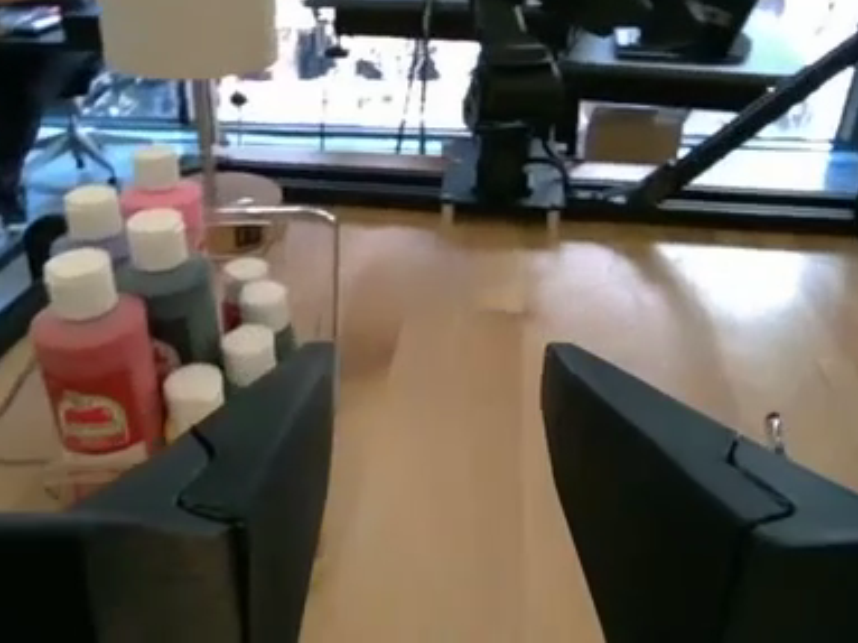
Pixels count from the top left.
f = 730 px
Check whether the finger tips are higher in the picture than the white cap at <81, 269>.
No
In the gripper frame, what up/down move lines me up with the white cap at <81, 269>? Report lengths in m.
0.060 meters down
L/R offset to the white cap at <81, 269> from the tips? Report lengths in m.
0.134 meters left
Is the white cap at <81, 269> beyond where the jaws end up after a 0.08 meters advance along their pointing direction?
Yes
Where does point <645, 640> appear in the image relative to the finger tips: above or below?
Below
